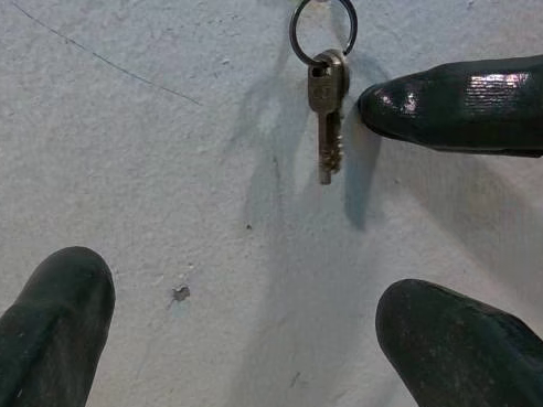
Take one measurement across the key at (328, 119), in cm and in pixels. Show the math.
Physical span ~ 5.2 cm
Edges: (328, 51), (328, 184)
Span in pixels = 184 - 51 = 133 px
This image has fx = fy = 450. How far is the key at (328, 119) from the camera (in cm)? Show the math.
Distance = focal length * physical span / span in pixels = 450 * 5.2 / 133 = 17.6 cm
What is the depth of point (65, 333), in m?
0.073
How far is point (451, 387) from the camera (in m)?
0.077
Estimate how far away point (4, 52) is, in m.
0.144
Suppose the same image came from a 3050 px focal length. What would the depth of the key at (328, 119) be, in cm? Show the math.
Distance = focal length * physical span / span in pixels = 3050 * 5.2 / 133 = 119.2 cm
